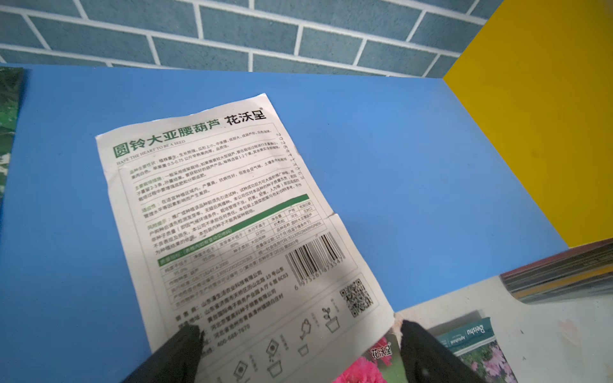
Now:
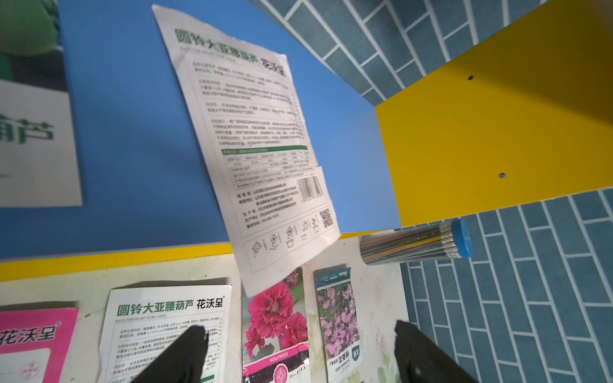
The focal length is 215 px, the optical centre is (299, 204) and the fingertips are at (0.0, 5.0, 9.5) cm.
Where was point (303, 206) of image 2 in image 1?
[300, 295]
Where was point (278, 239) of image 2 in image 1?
[252, 366]
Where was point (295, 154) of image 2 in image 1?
[281, 217]
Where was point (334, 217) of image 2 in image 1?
[376, 289]
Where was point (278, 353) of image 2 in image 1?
out of view
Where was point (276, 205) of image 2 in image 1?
[245, 310]
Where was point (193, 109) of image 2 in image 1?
[124, 225]
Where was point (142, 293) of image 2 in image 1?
out of view
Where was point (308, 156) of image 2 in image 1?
[309, 208]
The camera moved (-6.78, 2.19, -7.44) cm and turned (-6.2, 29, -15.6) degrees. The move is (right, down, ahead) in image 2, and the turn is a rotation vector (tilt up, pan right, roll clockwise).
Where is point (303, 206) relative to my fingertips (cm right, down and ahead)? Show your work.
Match in image 1: (300, 295)
Lens distortion: small
Corrected for the turn = (300, 295) rotated by (6.2, -29, 15.6) degrees = (159, 262)
Shift in x = 159 - 303 = -144 px
Pixels from centre = 159 - 299 = -140 px
Depth = (focal length * move right - pixels from centre * move ahead) / shift = (215 * (-6.78) - (-140) * (-7.44)) / (-144) = (-1457.7 - 1041.6) / (-144) = -2499.3 / (-144) = 17.4 cm
Right of the camera = (x - centre x) * depth / focal length = (303 - 299) * 17.4 / 215 = 0.3 cm
Down from the camera = (y - centre y) * depth / focal length = (206 - 204) * 17.4 / 215 = 0.2 cm
Offset = (right, down, depth) - fingertips = (0.3, 0.2, 17.4) - (0.0, 5.0, 9.5) = (0.3, -4.8, 7.9) cm
Between the fingers? no
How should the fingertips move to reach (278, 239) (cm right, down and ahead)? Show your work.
Match in image 1: (252, 366)
Lens distortion: small
Corrected for the turn = (252, 366) rotated by (6.2, -29, 15.6) degrees = (64, 341)
Shift in x = 64 - 278 = -214 px
Pixels from centre = 64 - 299 = -235 px
Depth = (focal length * move right - pixels from centre * move ahead) / shift = (215 * (-6.78) - (-235) * (-7.44)) / (-214) = (-1457.7 - 1748.4) / (-214) = -3206.1 / (-214) = 15.0 cm
Right of the camera ≈ -1.4 cm
Down from the camera ≈ 2.3 cm
Offset = (right, down, depth) - fingertips = (-1.4, 2.3, 15.0) - (0.0, 5.0, 9.5) = (-1.4, -2.7, 5.5) cm
Between the fingers? no
